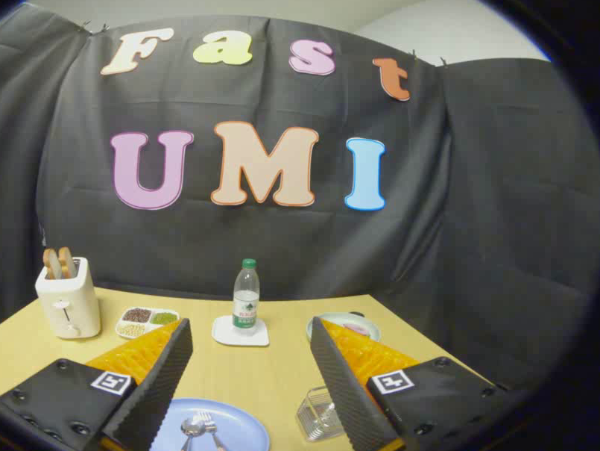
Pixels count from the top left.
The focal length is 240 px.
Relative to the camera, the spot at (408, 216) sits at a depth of 89.1cm.
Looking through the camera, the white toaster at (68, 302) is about 29.9cm away.
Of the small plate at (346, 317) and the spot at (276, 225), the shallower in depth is the small plate at (346, 317).
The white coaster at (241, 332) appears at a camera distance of 53.4cm.
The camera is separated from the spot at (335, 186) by 84.7cm.
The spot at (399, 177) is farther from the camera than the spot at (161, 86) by 28.1cm.
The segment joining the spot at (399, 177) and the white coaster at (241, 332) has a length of 82.9cm.
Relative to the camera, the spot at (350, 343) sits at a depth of 11.0cm.
